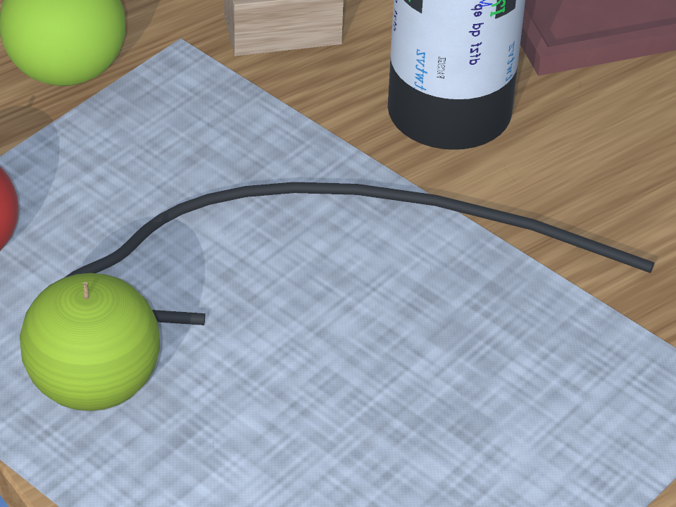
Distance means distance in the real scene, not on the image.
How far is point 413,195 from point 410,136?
0.056 m

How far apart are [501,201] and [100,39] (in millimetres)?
257

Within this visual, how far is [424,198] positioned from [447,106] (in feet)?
0.191

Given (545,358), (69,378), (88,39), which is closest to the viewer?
(69,378)

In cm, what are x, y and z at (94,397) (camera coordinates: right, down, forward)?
(-12.4, 7.3, 107.9)

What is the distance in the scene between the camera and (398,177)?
1244mm

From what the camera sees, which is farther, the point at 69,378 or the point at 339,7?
the point at 339,7

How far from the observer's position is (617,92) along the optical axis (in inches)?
51.34

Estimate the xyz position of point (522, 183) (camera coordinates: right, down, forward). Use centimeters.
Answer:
(10.9, -4.1, 124.5)

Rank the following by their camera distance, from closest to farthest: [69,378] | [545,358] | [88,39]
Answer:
[69,378], [545,358], [88,39]

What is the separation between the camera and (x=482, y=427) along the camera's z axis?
3.647ft

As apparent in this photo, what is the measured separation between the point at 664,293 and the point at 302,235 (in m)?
0.207

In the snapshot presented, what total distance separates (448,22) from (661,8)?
22.0 centimetres

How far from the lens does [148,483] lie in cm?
108.0

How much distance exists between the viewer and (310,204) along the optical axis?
1226 mm

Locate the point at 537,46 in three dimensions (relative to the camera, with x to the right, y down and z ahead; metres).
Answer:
(0.123, -0.128, 1.309)

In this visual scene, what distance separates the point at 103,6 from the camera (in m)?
1.257

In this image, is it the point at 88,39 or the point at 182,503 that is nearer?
the point at 182,503

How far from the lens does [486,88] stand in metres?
1.235

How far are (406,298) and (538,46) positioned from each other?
22.1cm

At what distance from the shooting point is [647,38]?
1319mm

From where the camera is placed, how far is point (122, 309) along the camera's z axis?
107.8cm

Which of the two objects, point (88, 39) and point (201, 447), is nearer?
point (201, 447)
